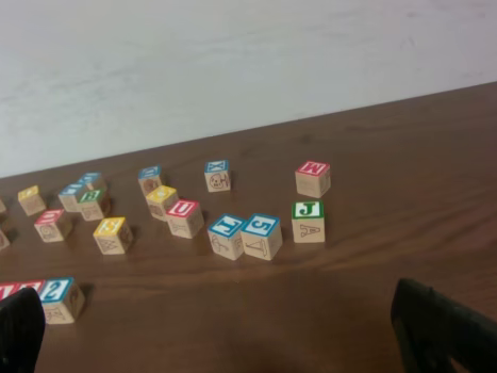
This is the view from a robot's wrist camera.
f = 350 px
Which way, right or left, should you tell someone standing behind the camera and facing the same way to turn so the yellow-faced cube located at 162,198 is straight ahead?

Left

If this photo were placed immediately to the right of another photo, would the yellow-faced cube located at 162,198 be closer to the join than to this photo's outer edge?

Yes

